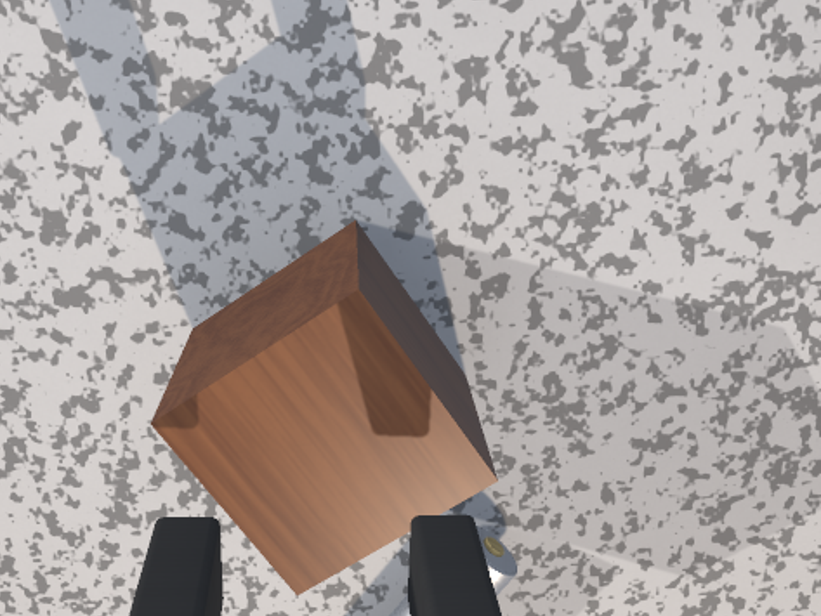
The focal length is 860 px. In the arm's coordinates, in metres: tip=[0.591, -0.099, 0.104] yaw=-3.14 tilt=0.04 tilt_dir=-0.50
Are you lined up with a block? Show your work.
Block: pixel (325, 412)
Going straight down, the gripper lands at: (319, 484)
Error right in the picture: about 0.001 m
Error up in the picture: about 0.014 m
Picture right, in the arm's axes = (cos(yaw), sin(yaw)) = (cos(-3.14), sin(-3.14)) = (-1.000, -0.002)
Picture up, in the arm's axes = (-sin(yaw), cos(yaw)) = (0.002, -1.000)
Move = error right * picture right + error up * picture up = 0.001 * (-1.000, -0.002) + 0.014 * (0.002, -1.000) = (-0.001, -0.014) m
Goal = tip + move = (0.591, -0.099) + (-0.001, -0.014) = (0.590, -0.113) m
Distance to move = sqrt((-0.001)^2 + (-0.014)^2) = 0.014 m
Lined up (within 0.02 m)? 0.014 < 0.02, so yes
